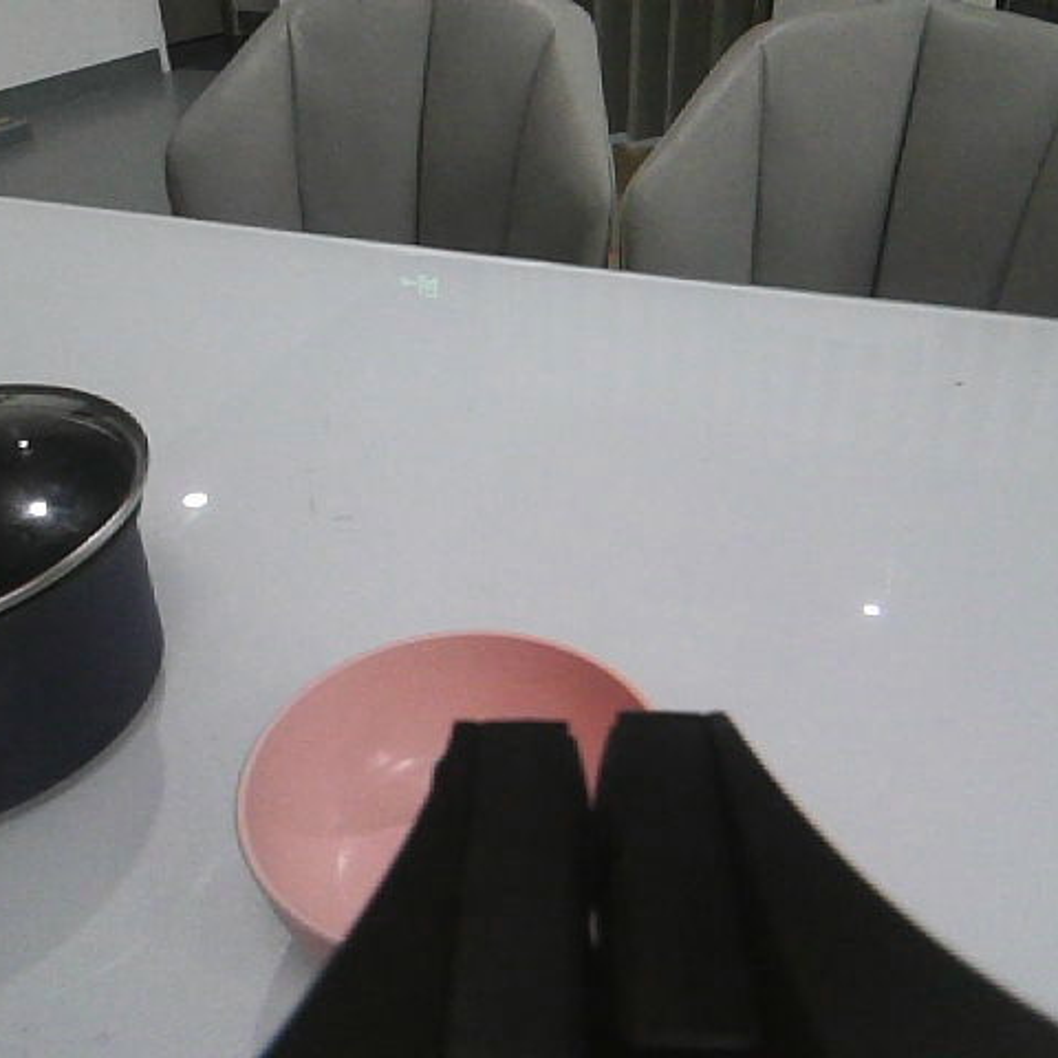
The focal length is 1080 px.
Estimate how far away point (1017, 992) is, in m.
0.336
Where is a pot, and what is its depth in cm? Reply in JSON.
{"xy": [12, 605], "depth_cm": 35.6}
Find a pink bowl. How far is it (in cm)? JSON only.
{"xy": [336, 781], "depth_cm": 37.2}
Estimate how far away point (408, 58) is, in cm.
111.1
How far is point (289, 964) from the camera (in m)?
0.344
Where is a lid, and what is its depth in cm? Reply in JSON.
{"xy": [27, 479], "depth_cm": 40.4}
